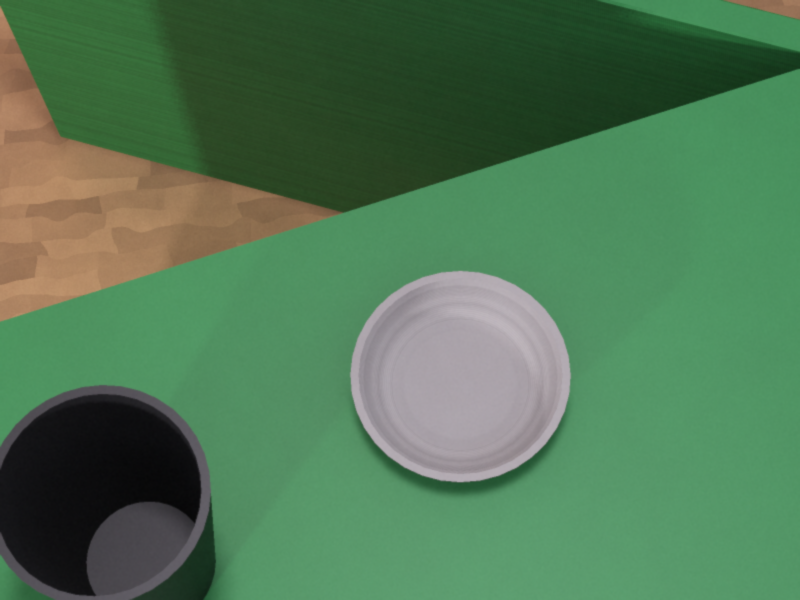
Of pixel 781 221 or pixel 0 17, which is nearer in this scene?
pixel 781 221

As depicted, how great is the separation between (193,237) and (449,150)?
0.648ft

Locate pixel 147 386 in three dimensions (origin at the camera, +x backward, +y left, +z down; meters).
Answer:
(-0.772, 0.097, 0.033)

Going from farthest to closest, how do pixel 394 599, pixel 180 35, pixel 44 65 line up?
pixel 44 65 → pixel 180 35 → pixel 394 599

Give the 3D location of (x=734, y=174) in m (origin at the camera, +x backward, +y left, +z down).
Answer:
(-0.794, -0.132, -0.049)

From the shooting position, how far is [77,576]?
0.727m

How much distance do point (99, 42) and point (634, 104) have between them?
283 mm

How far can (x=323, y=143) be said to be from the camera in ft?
3.462

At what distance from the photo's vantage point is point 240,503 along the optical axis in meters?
0.757

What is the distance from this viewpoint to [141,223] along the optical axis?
3.771ft

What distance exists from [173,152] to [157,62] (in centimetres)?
12.2

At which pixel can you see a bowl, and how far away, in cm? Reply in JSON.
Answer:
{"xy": [460, 376], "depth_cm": 76.6}

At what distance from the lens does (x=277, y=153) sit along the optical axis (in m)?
1.088

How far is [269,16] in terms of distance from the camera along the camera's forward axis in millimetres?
928

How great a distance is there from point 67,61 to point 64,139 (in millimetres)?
121

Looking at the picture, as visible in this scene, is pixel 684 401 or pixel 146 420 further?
pixel 684 401

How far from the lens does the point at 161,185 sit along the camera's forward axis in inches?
45.53

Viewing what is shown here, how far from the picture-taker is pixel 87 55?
103.7cm
